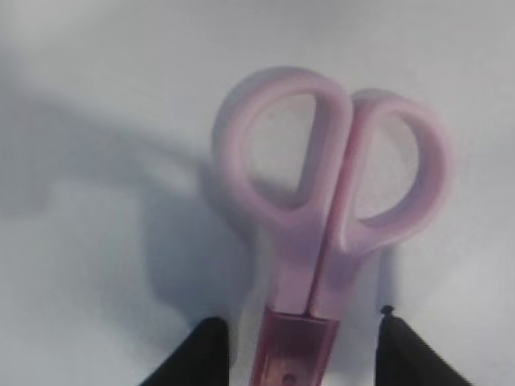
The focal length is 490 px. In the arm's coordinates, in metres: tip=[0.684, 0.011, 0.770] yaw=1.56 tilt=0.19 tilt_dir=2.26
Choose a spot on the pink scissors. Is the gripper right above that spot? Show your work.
Pink scissors: pixel (324, 243)
Spot straight below the gripper: (301, 352)
Offset right in the image ≈ 0.006 m
Offset up in the image ≈ 0.027 m
Image right, in the arm's axes = (cos(yaw), sin(yaw)) = (cos(1.56), sin(1.56)) = (0.011, 1.000)
Image up, in the arm's axes = (-sin(yaw), cos(yaw)) = (-1.000, 0.011)
Move = offset right * image right + offset up * image up = 0.006 * (0.011, 1.000) + 0.027 * (-1.000, 0.011) = (-0.027, 0.006) m
Goal = tip + move = (0.684, 0.011) + (-0.027, 0.006) = (0.657, 0.017) m
Length of the move = sqrt((-0.027)^2 + 0.006^2) = 0.028 m
Lined up (within 0.02 m)? 0.028 >= 0.02, so no
